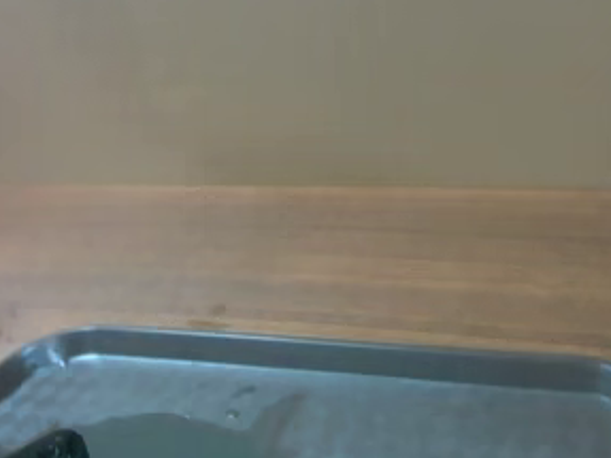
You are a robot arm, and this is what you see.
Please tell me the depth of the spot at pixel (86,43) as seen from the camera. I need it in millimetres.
Approximately 722 mm.
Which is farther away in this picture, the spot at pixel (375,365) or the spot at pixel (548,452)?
The spot at pixel (375,365).
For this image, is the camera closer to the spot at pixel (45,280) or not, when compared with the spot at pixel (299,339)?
No.
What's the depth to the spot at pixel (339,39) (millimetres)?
Approximately 612 mm.
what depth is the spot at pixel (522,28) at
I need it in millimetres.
Approximately 541 mm.
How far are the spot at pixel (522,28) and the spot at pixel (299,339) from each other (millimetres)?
Approximately 312 mm.
